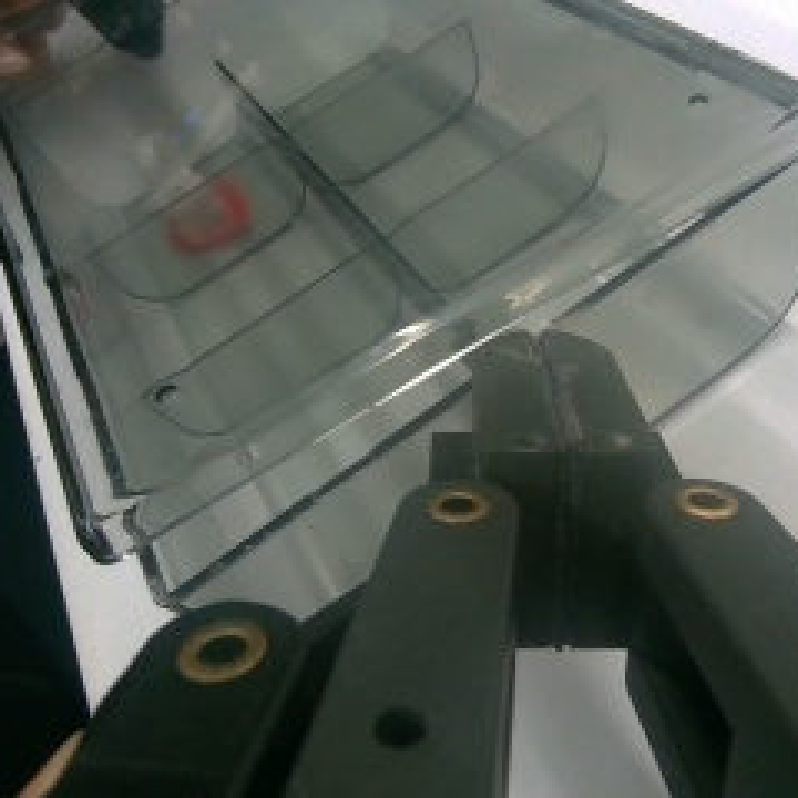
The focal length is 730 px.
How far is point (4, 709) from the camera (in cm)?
23.3
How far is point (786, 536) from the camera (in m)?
0.07
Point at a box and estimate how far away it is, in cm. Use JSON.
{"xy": [310, 191], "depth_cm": 20.8}
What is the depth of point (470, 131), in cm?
21.0
